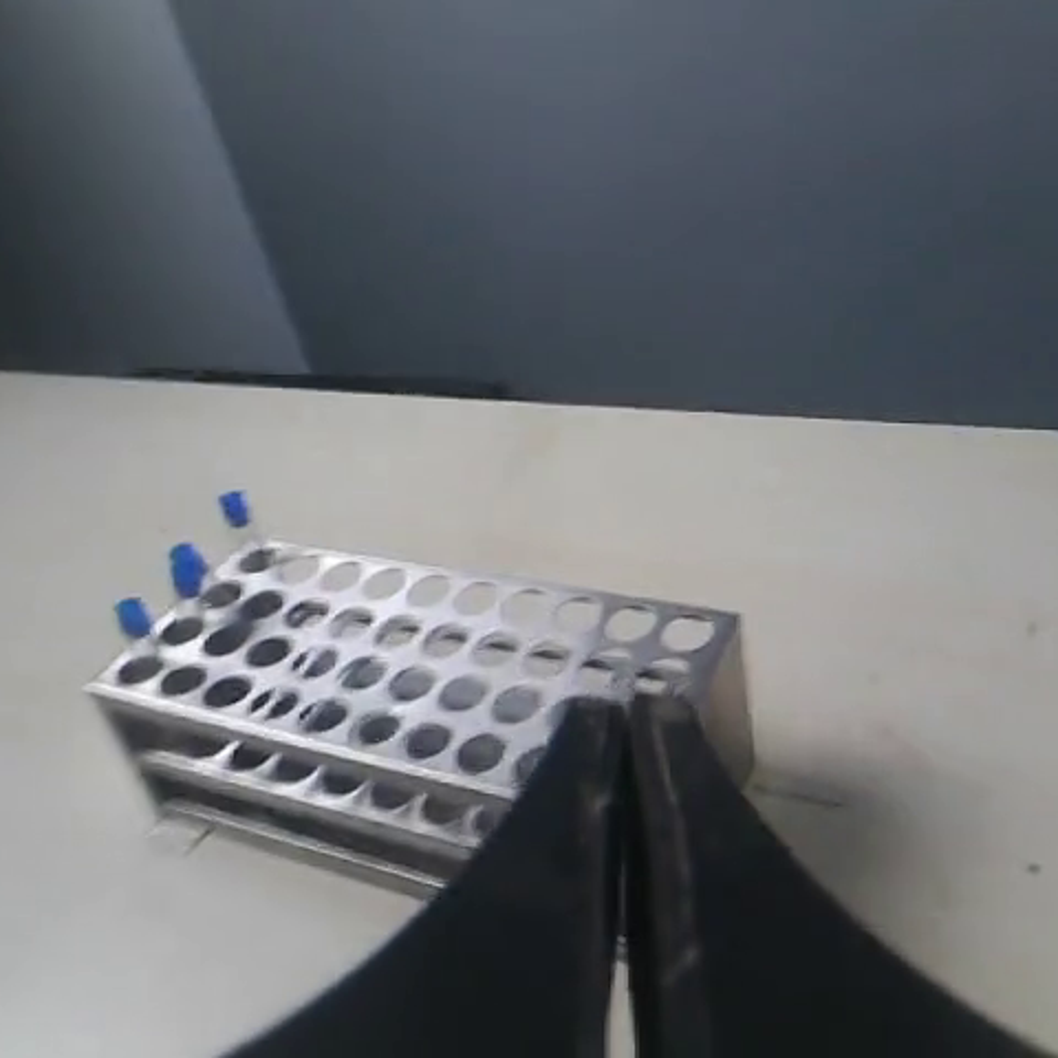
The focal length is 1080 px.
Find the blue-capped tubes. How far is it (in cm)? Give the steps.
Pixel: (190, 571)
Edge pixels: (189, 545), (189, 611)
Size in the image = 611 − 545 = 66 px
Actual size ≈ 3.1 cm
Depth = focal length × actual size ÷ size in the image = 1080 × 3.1 ÷ 66 = 50.7 cm
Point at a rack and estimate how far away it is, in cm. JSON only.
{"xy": [349, 673], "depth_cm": 46.1}
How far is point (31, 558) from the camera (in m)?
0.728
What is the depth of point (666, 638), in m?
0.460
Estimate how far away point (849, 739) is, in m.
0.489
